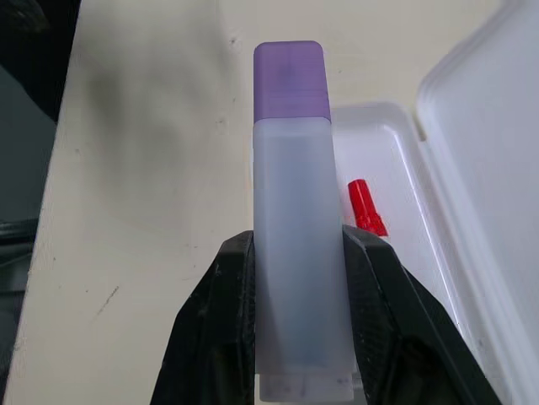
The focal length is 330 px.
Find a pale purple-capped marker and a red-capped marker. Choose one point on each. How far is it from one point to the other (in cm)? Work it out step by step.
Pale purple-capped marker: pixel (294, 212), depth ≈ 9.0 cm
Red-capped marker: pixel (366, 208), depth ≈ 16.9 cm
Difference across the image ≈ 4.4 cm
Depth difference = 16.9 − 9.0 = 7.9 cm
Distance = √(difference across the image² + depth difference²) = √(4.4² + 7.9²) = 9.0 cm
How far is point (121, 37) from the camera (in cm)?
24.8
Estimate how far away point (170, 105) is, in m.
0.219
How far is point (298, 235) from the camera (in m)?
0.087
